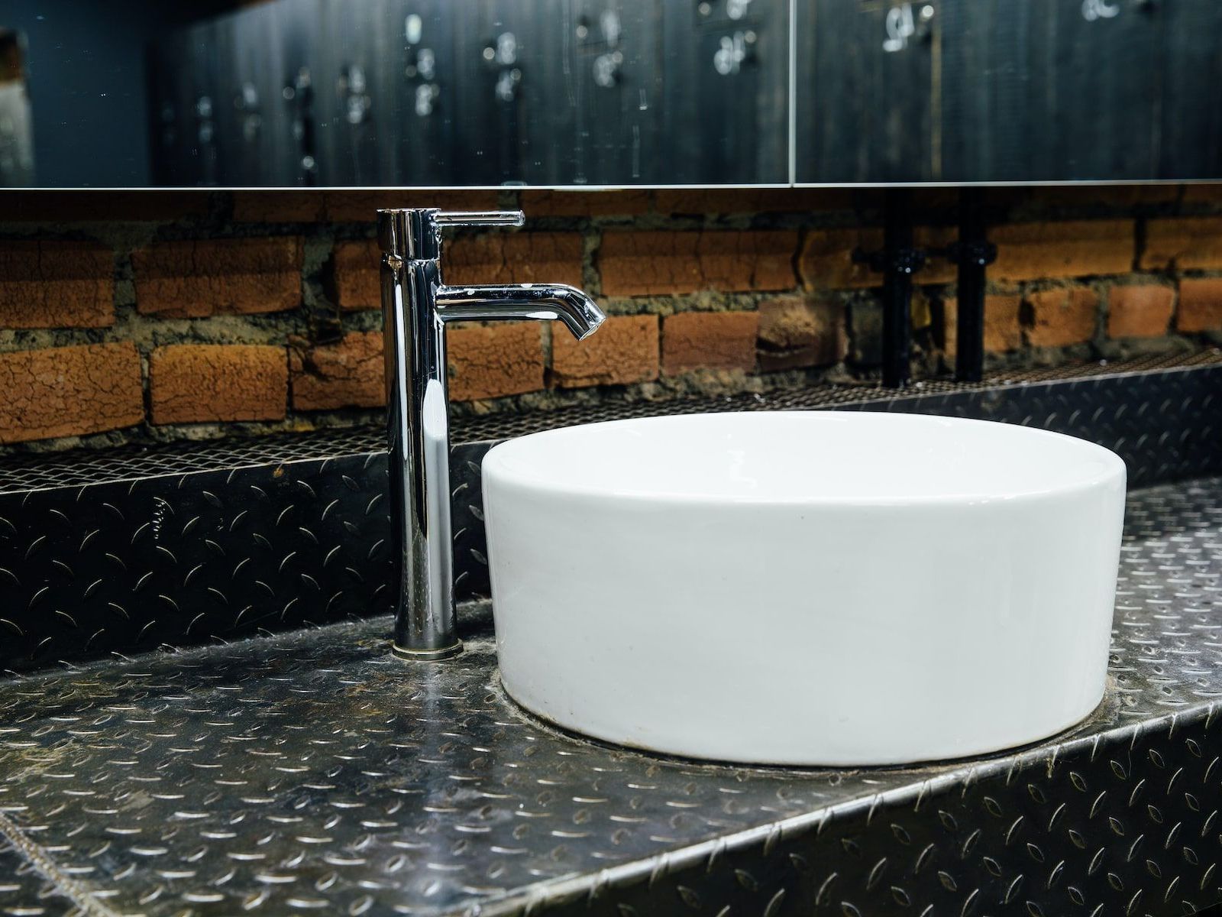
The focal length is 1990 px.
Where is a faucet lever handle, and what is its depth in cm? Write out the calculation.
Position in the image: (480, 218)
Opposite edges: (433, 218), (525, 218)
Size in pixels = 525 − 433 = 92 px
Actual size ≈ 6.5 cm
Distance from the camera = focal length × actual size ÷ size in pixels = 1990 × 6.5 ÷ 92 = 140.6 cm
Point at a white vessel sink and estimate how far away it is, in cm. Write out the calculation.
Position in the image: (806, 584)
Opposite edges: (494, 578), (1115, 584)
Size in pixels = √((1115 − 494)² + (584 − 578)²) = 621 px
Actual size ≈ 39.4 cm
Distance from the camera = focal length × actual size ÷ size in pixels = 1990 × 39.4 ÷ 621 = 126.3 cm
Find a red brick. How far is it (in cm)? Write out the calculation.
Position in the image: (696, 262)
Opposite edges: (599, 264), (792, 260)
Size in pixels = √((792 − 599)² + (264 − 260)²) = 193 px
Actual size ≈ 18.0 cm
Distance from the camera = focal length × actual size ÷ size in pixels = 1990 × 18.0 ÷ 193 = 185.6 cm
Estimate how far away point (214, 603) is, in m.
1.491
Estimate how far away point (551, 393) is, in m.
1.802
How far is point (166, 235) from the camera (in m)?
1.576
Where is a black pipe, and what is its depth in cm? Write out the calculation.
Position in the image: (898, 286)
Opposite edges: (896, 387), (898, 189)
Size in pixels = √((898 − 896)² + (387 − 189)²) = 198 px
Actual size ≈ 18.9 cm
Distance from the camera = focal length × actual size ÷ size in pixels = 1990 × 18.9 ÷ 198 = 190.0 cm
